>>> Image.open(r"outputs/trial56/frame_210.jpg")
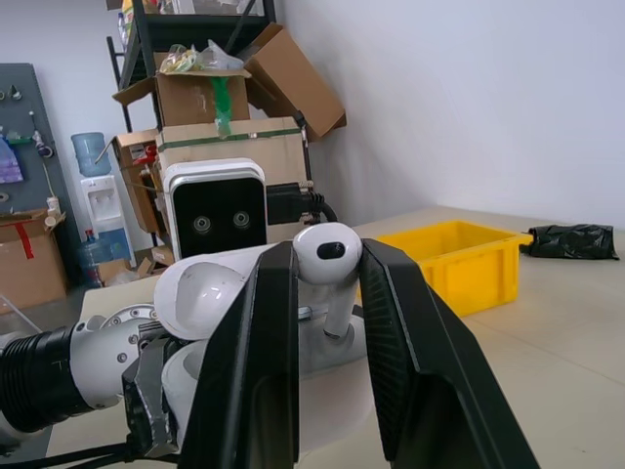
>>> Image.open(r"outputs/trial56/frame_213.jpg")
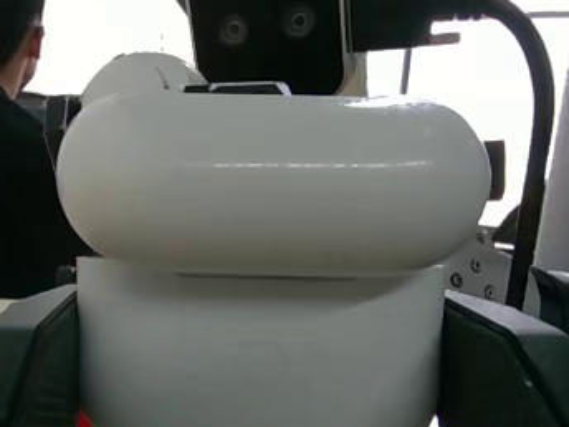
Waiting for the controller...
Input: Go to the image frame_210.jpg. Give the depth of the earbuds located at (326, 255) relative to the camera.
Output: 3.6 inches.
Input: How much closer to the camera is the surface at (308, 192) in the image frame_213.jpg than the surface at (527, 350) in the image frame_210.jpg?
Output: 10.8 inches.
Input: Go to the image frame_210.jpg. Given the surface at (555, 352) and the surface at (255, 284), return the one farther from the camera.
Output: The surface at (555, 352).
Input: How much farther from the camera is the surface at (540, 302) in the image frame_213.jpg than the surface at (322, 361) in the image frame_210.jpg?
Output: 7.7 inches.
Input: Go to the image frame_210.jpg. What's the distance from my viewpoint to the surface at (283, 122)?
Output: 45.3 inches.
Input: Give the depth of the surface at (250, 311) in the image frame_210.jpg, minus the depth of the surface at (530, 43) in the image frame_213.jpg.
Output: -5.3 inches.
